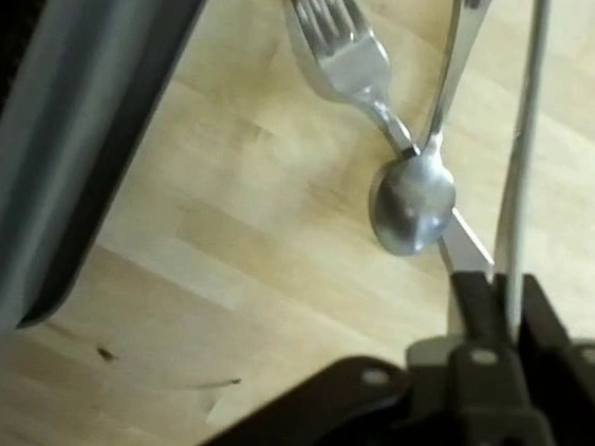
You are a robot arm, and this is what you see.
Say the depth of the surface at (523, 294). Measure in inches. 5.9 in
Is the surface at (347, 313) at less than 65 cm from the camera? yep
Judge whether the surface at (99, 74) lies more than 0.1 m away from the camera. yep
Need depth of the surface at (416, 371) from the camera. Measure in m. 0.129 m
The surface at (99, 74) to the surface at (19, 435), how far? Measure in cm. 29.2 cm
